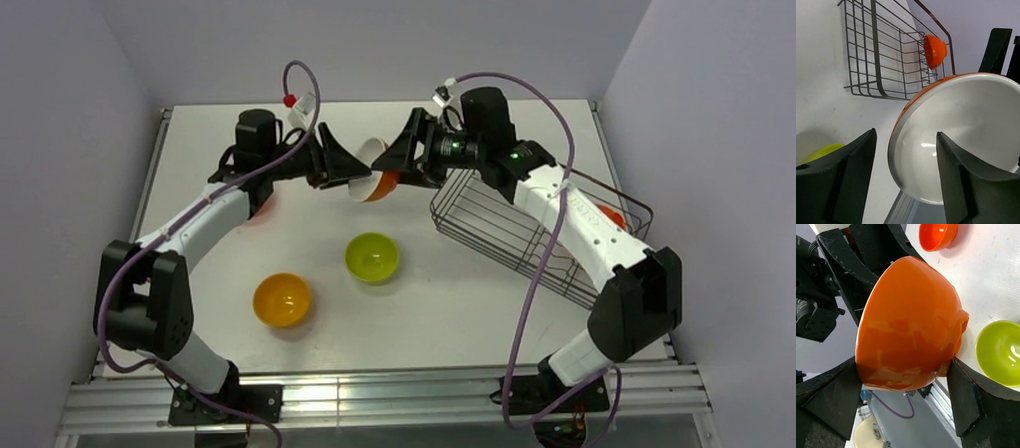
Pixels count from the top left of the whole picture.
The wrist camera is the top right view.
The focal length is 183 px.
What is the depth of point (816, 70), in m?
0.320
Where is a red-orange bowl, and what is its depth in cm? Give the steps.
Location: (935, 50)
Opposite edges: (933, 35), (938, 66)
Span in the image = sqrt((938 - 933)**2 + (66 - 35)**2) = 31 px
Physical span ~ 9.5 cm
Distance = focal length * physical span / span in the image = 183 * 9.5 / 31 = 56.1 cm
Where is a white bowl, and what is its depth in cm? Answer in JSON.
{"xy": [974, 121], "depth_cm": 15.6}
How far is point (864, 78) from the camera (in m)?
0.416
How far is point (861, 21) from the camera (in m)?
0.416
